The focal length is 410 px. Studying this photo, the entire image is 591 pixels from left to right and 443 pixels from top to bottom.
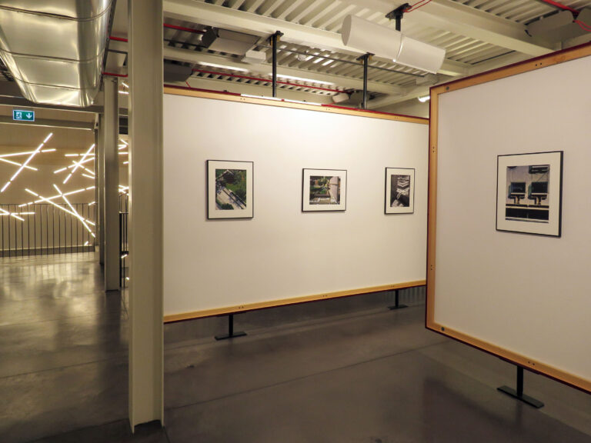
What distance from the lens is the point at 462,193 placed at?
3869 millimetres

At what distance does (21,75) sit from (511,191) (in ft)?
18.1

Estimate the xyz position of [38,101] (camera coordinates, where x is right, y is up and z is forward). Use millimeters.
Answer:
(-3984, 1852, 6316)

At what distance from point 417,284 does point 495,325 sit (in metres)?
2.94

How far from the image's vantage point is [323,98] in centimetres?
1028

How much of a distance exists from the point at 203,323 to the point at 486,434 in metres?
3.79

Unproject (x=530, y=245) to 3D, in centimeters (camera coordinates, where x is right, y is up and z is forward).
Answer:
(191, -20, 331)

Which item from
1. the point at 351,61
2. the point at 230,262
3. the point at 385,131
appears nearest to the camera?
the point at 230,262

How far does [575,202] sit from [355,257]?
3.22m

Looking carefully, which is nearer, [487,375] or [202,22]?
[487,375]

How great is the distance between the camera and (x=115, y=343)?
4922 mm

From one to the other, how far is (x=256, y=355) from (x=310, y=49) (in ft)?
16.5

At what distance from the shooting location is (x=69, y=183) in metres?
12.9

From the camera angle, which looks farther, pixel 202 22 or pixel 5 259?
pixel 5 259

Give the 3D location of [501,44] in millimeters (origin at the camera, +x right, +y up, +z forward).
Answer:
(2865, 2458, 5680)

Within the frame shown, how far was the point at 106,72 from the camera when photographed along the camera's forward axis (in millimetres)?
7125

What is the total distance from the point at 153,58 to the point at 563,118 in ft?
10.2

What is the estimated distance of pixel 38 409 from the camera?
3.40 metres

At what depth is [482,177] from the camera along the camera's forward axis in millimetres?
3678

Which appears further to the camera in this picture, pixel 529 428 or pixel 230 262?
pixel 230 262

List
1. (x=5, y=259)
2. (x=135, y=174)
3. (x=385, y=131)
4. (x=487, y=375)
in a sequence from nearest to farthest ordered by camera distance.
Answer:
(x=135, y=174), (x=487, y=375), (x=385, y=131), (x=5, y=259)

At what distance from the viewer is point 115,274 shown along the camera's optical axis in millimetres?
7520

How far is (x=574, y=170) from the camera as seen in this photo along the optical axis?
299cm
